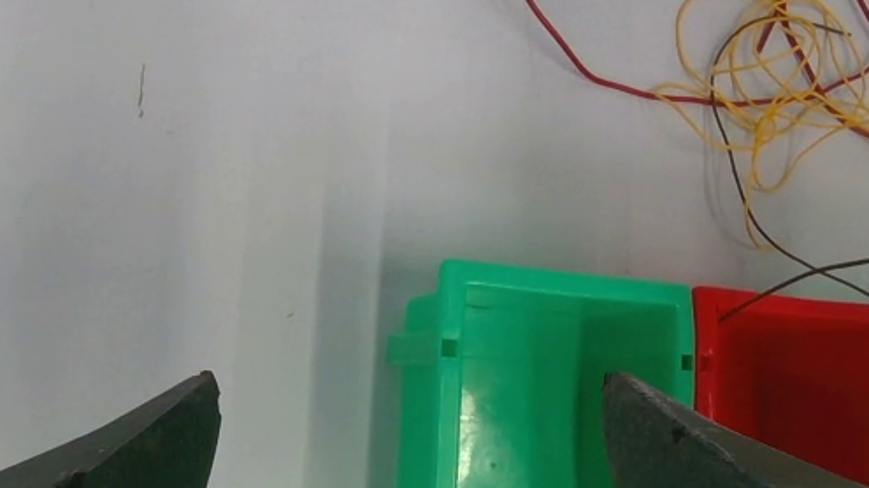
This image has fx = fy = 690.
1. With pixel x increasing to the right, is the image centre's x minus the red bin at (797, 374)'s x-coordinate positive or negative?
negative
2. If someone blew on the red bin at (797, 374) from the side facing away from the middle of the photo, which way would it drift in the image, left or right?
left
